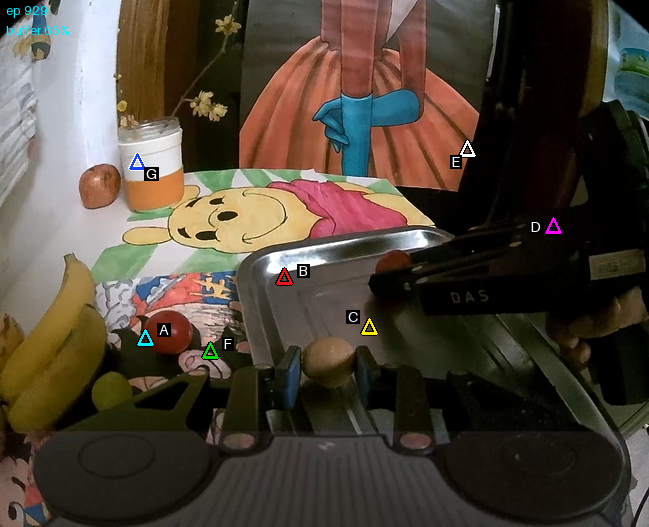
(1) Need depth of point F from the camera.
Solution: 0.180 meters
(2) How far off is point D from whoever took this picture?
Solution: 0.136 meters
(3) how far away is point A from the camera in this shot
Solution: 0.162 meters
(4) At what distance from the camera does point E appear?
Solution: 0.706 meters
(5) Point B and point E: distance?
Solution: 0.723 meters
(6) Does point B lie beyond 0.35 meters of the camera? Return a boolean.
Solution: false
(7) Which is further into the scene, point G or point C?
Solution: point G
